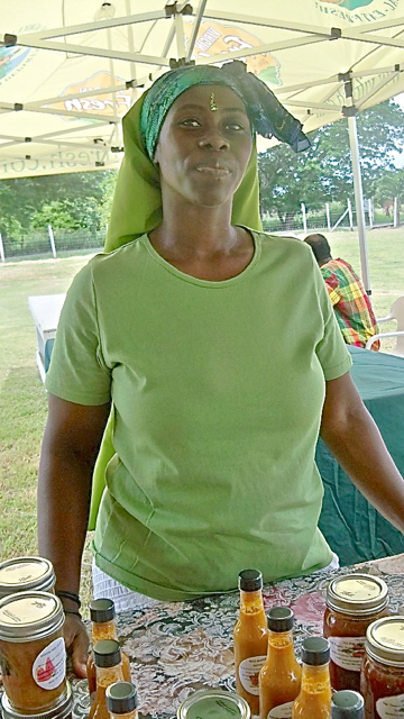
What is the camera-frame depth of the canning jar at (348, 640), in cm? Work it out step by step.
Edges: (359, 573), (351, 690)
Actual size across the view ~ 12.7 cm
Apparent size = sqrt((359 - 351)**2 + (690 - 573)**2) = 117 px
Focal length ~ 670 px
Depth = focal length * actual size / apparent size = 670 * 12.7 / 117 = 72.7 cm
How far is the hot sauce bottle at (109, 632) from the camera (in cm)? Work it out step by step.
Edges: (105, 598), (90, 696)
Actual size across the view ~ 10.8 cm
Apparent size = sqrt((105 - 90)**2 + (696 - 598)**2) = 99 px
Depth = focal length * actual size / apparent size = 670 * 10.8 / 99 = 73.1 cm
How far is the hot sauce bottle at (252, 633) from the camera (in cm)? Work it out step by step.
Edges: (252, 569), (251, 714)
Actual size across the view ~ 16.5 cm
Apparent size = sqrt((252 - 251)**2 + (714 - 569)**2) = 145 px
Depth = focal length * actual size / apparent size = 670 * 16.5 / 145 = 76.2 cm
